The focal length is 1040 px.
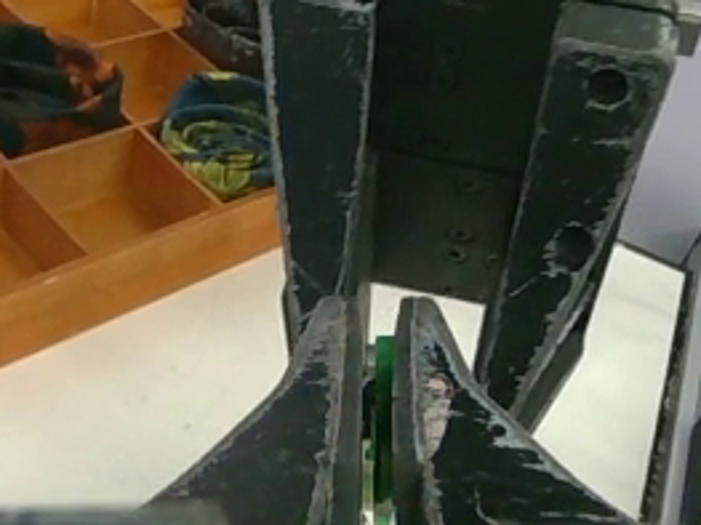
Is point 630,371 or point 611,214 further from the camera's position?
point 630,371

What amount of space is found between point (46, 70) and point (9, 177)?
0.271 feet

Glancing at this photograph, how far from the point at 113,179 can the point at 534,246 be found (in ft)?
1.51

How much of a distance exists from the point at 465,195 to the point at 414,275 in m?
0.03

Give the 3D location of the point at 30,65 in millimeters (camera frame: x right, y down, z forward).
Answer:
(-185, -115, 606)

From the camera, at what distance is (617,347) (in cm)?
64.9

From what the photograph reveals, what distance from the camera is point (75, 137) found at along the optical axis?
594mm

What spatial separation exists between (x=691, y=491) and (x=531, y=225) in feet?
1.36

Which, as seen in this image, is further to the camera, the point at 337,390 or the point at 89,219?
the point at 89,219

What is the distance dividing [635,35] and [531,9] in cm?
2.0

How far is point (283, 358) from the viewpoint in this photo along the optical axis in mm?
573

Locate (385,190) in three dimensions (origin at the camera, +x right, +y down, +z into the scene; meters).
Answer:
(0.008, -0.016, 0.226)

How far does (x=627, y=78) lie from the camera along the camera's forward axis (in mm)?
177

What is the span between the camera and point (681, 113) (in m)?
0.73

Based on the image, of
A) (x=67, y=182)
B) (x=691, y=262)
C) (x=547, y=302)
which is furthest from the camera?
(x=691, y=262)

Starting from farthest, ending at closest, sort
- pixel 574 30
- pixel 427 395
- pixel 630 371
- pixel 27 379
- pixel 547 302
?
1. pixel 630 371
2. pixel 27 379
3. pixel 547 302
4. pixel 574 30
5. pixel 427 395

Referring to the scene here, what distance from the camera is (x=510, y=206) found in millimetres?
220

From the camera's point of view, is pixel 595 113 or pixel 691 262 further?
pixel 691 262

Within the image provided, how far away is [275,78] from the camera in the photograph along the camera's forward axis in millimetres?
192

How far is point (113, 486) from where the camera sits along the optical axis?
48.9cm

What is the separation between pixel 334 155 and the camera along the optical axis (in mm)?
197

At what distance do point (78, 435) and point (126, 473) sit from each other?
0.03 metres

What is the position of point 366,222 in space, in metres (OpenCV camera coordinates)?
(0.003, -0.008, 0.211)
